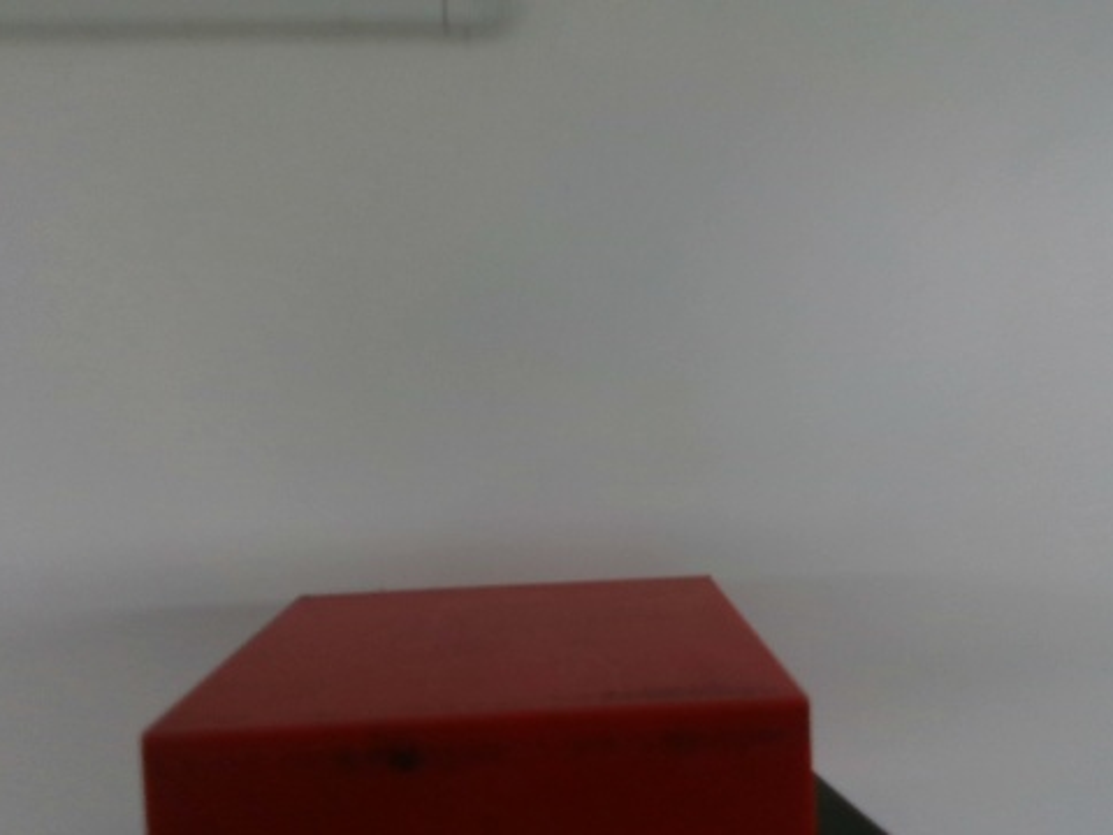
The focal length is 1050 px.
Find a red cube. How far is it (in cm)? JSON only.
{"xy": [481, 710], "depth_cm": 9.6}
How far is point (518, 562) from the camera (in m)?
0.15
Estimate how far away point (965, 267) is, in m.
0.15
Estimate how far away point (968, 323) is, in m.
0.15
